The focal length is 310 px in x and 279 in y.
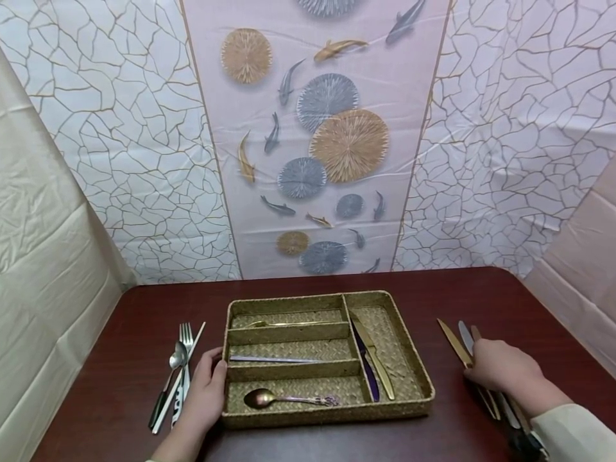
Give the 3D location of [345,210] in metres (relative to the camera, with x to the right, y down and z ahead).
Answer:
(0.082, -0.050, 0.693)

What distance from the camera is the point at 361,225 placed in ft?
2.380

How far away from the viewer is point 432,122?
0.593 m

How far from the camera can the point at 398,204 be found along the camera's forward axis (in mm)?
700

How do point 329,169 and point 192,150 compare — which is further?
point 329,169

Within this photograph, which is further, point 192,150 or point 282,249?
point 282,249

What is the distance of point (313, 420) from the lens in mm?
500

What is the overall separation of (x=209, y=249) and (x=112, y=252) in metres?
0.248

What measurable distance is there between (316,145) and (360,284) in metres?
0.401

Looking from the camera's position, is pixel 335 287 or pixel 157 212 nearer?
pixel 157 212

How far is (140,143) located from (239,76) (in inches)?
8.88

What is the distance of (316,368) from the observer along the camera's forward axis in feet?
1.867

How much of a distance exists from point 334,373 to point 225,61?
629 mm

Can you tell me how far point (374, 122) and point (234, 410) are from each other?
0.620 m

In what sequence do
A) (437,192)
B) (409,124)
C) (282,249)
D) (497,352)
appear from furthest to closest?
1. (282,249)
2. (437,192)
3. (409,124)
4. (497,352)

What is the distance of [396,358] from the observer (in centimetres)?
62.4

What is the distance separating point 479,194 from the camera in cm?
71.7

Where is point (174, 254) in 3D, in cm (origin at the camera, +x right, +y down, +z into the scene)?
(-31.9, 6.1, 71.4)

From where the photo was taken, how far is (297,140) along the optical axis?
1.899 ft

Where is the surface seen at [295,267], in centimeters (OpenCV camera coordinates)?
(-3.2, 10.5, 80.0)

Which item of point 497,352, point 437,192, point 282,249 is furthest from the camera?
point 282,249

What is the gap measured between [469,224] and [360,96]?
16.71 inches

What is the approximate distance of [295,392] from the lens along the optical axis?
0.563 m
